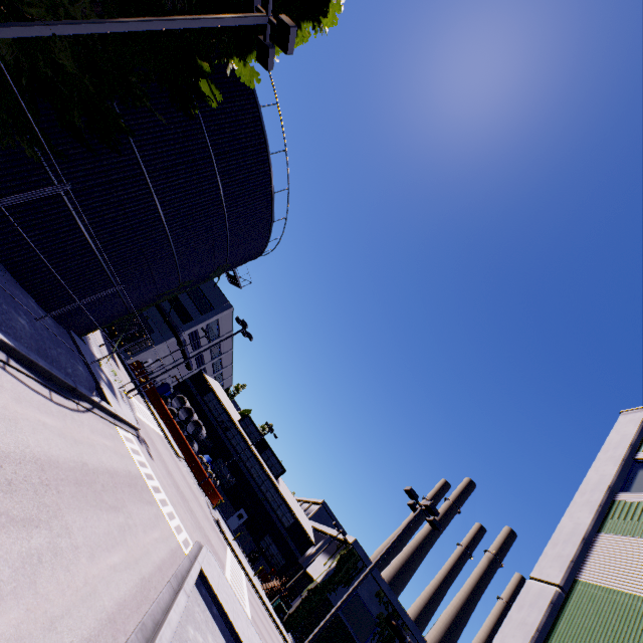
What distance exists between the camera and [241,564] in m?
30.2

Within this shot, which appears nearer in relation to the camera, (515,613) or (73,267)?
(515,613)

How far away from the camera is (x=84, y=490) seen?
25.7ft

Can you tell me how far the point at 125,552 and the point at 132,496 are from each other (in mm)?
3585

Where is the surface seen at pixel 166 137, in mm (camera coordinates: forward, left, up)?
(13578, 6556, 7786)

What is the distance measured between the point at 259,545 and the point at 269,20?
4998cm

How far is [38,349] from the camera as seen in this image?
10.8 m

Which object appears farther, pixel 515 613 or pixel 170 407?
pixel 170 407

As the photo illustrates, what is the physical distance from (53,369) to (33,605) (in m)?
7.54

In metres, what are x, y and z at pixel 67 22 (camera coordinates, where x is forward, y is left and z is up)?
(7.05, 5.56, 6.56)

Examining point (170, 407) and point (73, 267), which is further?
point (170, 407)

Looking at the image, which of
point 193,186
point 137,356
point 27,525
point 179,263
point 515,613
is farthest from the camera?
point 137,356

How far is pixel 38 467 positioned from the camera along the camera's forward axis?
6.45 metres

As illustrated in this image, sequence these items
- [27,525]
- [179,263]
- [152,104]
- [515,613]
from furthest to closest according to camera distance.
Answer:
[179,263] → [152,104] → [515,613] → [27,525]

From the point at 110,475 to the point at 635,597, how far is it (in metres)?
13.8

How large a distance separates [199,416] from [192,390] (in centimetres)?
419

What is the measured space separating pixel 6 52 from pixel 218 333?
4461 cm

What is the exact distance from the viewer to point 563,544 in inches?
347

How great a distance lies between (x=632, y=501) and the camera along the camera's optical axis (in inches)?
344

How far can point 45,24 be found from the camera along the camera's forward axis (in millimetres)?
6844

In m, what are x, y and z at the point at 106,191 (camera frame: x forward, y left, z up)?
(13.02, 8.68, 5.27)

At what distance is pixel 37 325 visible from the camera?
11906mm

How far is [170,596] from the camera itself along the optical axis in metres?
8.88
